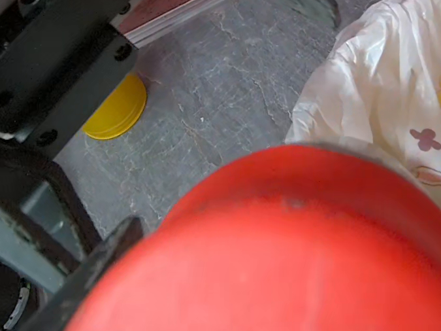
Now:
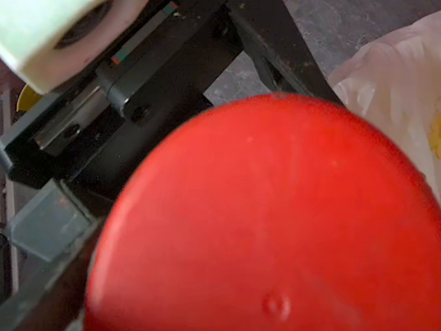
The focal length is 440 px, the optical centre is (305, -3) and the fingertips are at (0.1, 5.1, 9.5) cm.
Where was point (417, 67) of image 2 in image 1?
[426, 24]
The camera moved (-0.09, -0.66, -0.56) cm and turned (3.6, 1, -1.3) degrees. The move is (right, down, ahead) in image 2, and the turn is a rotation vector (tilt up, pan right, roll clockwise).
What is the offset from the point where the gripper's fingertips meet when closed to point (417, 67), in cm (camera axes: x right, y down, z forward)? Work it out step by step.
In image 1: (426, 24)
Lens distortion: small, but non-square pixels can throw off triangulation
Estimated depth ≈ 28.3 cm
Right of the camera ≈ 7.2 cm
Down from the camera ≈ 4.2 cm
Offset = (right, down, depth) − fingertips = (7.2, 4.2, 28.3) − (0.1, 5.1, 9.5) = (7.1, -0.9, 18.8) cm
Would closing now pinch that exact spot? no
